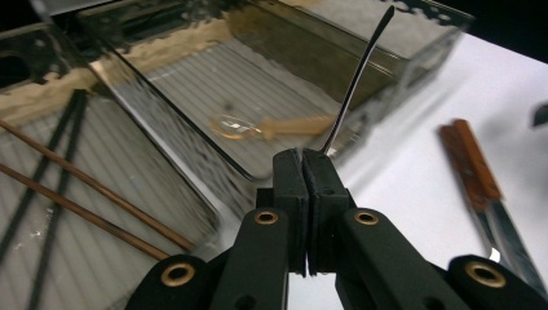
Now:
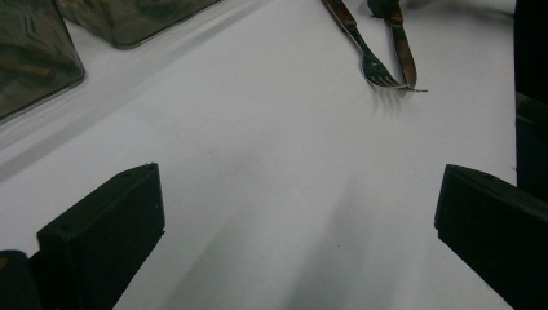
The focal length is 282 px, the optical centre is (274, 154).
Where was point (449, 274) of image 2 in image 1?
out of view
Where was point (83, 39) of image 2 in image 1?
[224, 216]
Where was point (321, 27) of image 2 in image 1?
[445, 201]
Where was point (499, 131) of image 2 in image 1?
out of view
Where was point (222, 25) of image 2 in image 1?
hidden
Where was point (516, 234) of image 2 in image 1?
on the gripper
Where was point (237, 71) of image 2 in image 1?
hidden
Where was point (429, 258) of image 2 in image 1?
out of view
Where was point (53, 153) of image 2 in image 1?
out of view
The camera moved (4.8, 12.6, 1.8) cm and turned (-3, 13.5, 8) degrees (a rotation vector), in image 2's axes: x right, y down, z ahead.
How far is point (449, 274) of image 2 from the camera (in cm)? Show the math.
Match in image 1: out of view, so can't triangulate
Depth ≈ 13.6 cm
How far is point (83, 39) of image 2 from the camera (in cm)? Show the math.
Match in image 1: (224, 216)
Lens distortion: small
Corrected for the turn = (224, 216) rotated by (3, -13.5, -8) degrees = (161, 216)
Parallax in y = 216 − 39 = 177 px
Pixels from centre = 216 − 154 = 62 px
Depth = (focal length × move down − pixels from centre × move ahead) / parallax = (282 × 12.6 − 62 × 1.8) / 177 = (3553.2 − 111.6) / 177 = 3441.6 / 177 = 19.4 cm
